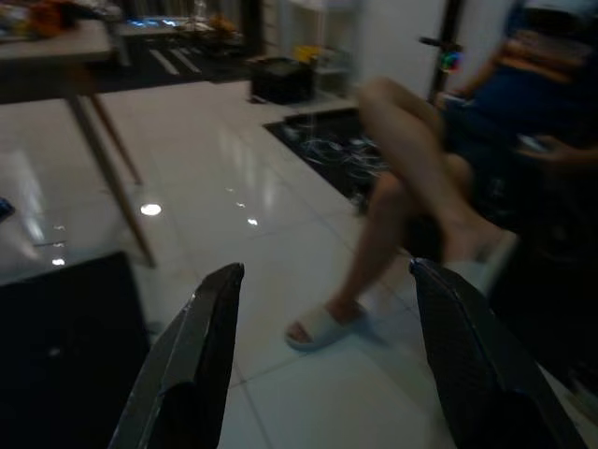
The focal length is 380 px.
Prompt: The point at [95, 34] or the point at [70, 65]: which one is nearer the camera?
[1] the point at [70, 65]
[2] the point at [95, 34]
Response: 1

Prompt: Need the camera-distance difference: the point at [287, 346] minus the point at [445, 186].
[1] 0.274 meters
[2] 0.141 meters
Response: 1

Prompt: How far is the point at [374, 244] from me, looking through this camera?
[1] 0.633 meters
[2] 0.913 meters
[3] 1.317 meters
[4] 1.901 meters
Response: 2

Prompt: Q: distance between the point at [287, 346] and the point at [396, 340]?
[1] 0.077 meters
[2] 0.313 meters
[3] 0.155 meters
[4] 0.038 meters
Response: 2

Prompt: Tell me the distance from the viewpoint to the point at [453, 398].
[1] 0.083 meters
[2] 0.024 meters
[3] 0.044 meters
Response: 1

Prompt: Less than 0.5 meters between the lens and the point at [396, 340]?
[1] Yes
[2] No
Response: 2

